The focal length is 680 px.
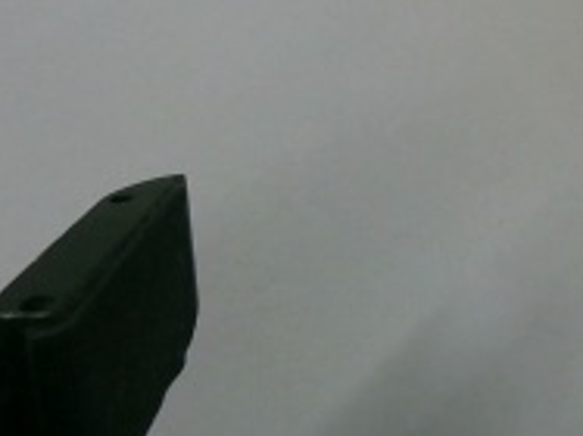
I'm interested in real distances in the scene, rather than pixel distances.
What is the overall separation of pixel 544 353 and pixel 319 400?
4.6cm

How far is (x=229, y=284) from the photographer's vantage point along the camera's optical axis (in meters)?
0.155

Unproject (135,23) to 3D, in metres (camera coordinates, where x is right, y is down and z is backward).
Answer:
(-0.047, -0.059, -0.210)

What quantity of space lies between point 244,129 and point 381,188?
0.135ft

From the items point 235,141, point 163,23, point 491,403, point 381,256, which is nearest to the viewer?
point 491,403

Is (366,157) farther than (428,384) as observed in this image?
Yes

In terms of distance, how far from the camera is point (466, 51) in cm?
18.1

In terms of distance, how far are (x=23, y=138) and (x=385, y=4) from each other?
0.351 ft

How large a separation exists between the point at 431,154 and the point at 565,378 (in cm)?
6.2

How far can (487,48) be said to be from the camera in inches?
7.09

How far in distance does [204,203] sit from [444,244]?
0.059 meters

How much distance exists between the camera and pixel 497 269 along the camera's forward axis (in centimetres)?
14.5

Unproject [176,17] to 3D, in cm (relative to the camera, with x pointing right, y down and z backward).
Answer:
(-3.4, -6.1, -20.8)

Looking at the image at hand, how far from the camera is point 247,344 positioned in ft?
0.482

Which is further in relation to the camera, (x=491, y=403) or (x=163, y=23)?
(x=163, y=23)

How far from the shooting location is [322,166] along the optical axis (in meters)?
0.168

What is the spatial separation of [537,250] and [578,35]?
0.071m

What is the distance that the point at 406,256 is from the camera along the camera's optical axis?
15.1 centimetres

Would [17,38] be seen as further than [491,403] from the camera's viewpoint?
Yes

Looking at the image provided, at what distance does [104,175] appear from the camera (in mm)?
179

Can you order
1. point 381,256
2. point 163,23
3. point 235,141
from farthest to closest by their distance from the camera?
point 163,23, point 235,141, point 381,256

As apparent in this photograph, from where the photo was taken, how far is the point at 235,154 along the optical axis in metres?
0.175

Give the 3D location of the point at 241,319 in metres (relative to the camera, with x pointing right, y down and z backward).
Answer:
(-0.010, 0.021, -0.150)
